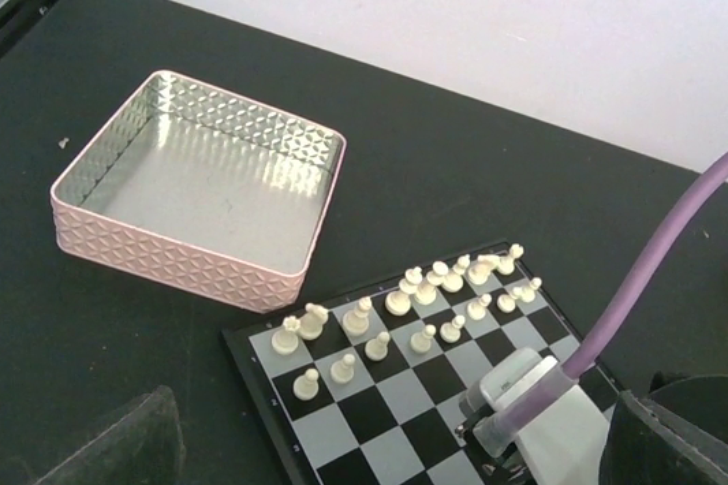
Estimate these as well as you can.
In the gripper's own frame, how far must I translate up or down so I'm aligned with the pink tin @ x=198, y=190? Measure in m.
down: 0.080m
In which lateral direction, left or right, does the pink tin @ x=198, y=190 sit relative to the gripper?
left
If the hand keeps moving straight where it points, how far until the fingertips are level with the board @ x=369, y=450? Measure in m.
approximately 0.172m
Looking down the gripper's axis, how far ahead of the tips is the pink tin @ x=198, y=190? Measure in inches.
approximately 13.4in
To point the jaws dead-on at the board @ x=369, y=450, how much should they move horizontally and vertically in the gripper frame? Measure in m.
left: 0.018m and down: 0.190m
